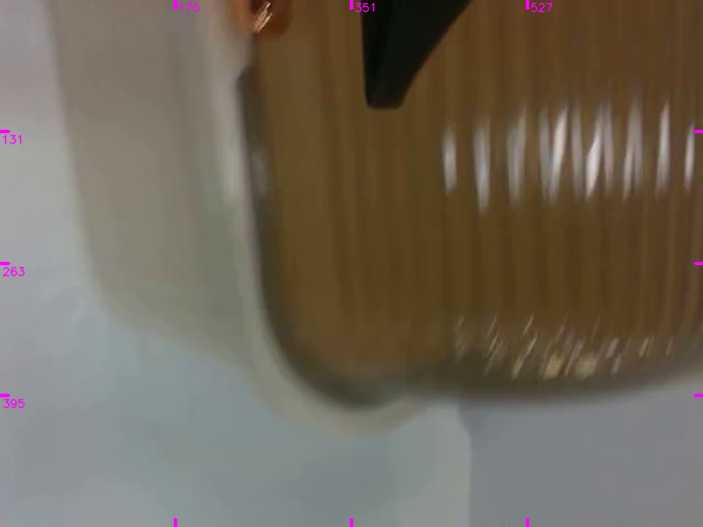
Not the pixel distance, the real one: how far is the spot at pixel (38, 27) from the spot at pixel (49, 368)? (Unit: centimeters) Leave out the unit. 13.5
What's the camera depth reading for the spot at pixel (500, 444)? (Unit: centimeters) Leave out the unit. 57.5
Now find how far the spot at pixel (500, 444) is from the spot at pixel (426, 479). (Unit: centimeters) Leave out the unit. 8.9
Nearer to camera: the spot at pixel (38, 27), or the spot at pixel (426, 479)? spot at pixel (38, 27)
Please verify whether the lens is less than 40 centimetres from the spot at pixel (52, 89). Yes
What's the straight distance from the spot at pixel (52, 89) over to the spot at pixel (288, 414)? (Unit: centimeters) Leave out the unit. 21.8
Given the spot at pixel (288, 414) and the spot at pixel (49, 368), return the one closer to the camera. spot at pixel (49, 368)
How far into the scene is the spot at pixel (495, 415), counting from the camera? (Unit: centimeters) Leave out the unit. 57.8
